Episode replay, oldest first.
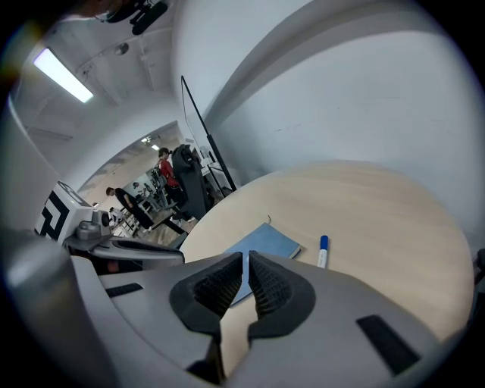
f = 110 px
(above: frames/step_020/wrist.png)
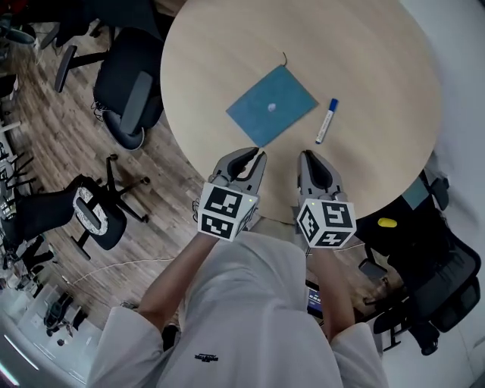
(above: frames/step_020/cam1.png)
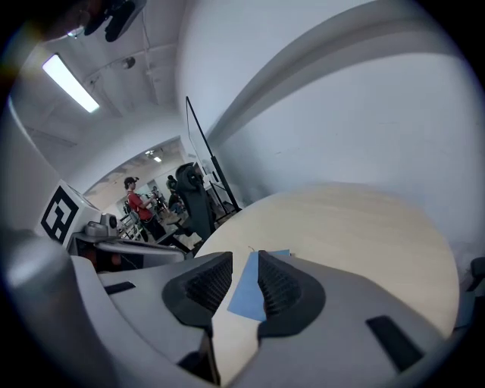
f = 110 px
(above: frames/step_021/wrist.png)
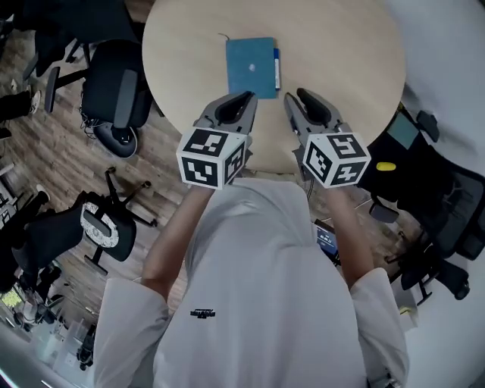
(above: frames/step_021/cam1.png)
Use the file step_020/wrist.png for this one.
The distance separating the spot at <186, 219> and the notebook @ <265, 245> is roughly 56.6 inches.
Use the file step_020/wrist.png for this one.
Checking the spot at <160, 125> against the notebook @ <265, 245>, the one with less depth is the notebook @ <265, 245>.
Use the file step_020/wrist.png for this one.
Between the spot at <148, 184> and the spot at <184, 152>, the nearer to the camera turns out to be the spot at <184, 152>.
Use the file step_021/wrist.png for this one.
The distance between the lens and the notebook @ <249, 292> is 11.1 inches.
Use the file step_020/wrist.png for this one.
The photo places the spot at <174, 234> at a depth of 85.2 inches.
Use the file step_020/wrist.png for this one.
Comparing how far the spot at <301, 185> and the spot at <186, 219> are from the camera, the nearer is the spot at <301, 185>.
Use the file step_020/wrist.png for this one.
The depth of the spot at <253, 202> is 21.0 inches.
